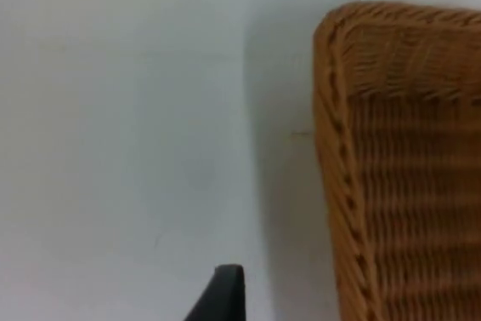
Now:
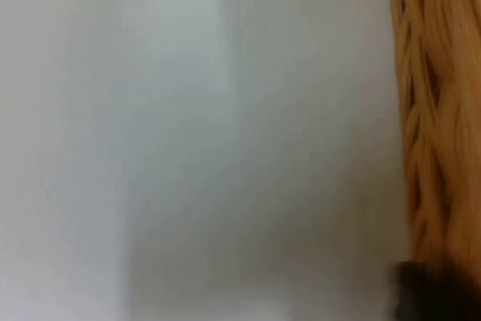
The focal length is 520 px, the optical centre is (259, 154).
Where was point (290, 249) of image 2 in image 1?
[279, 301]
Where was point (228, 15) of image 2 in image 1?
[254, 197]
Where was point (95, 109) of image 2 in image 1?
[200, 233]
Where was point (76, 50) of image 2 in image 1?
[195, 209]
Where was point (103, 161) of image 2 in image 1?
[201, 255]
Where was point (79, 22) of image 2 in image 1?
[197, 198]
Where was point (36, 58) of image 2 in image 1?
[180, 212]
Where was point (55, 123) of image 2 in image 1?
[185, 238]
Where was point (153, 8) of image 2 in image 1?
[225, 193]
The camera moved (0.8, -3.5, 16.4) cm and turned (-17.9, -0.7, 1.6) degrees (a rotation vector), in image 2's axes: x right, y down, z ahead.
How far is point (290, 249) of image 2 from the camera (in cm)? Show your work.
Match in image 1: (279, 301)
Lens distortion: small
Corrected for the turn = (279, 301) rotated by (17.9, 0.7, -1.6) degrees = (286, 134)
Parallax in y = 134 - 249 = -115 px
Pixels from centre = 134 - 154 = -20 px
Depth = (focal length · move down - pixels from centre · move ahead) / parallax = (520 · (-3.5) - (-20) · 16.4) / (-115) = (-1820 - (-328)) / (-115) = -1492 / (-115) = 13.0 cm
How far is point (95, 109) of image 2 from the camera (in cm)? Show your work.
Match in image 1: (200, 233)
Lens distortion: small
Corrected for the turn = (200, 233) rotated by (17.9, 0.7, -1.6) degrees = (206, 71)
Parallax in x = 206 - 95 = 111 px
Pixels from centre = 206 - 259 = -53 px
Depth = (focal length · move right - pixels from centre · move ahead) / parallax = (520 · 0.8 - (-53) · 16.4) / 111 = (416 - (-869.2)) / 111 = 1285.2 / 111 = 11.6 cm
